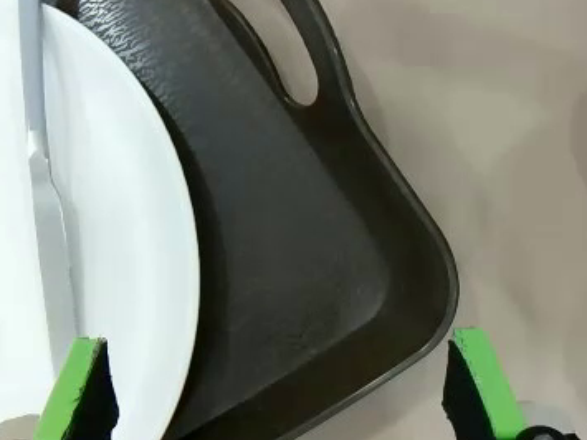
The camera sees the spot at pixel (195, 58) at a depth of 24.7 centimetres.
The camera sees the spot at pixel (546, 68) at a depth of 23.9 centimetres.
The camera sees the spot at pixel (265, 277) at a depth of 23.9 centimetres.
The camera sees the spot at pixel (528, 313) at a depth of 23.4 centimetres.
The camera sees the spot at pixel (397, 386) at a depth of 23.8 centimetres.
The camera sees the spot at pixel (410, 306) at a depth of 22.6 centimetres.
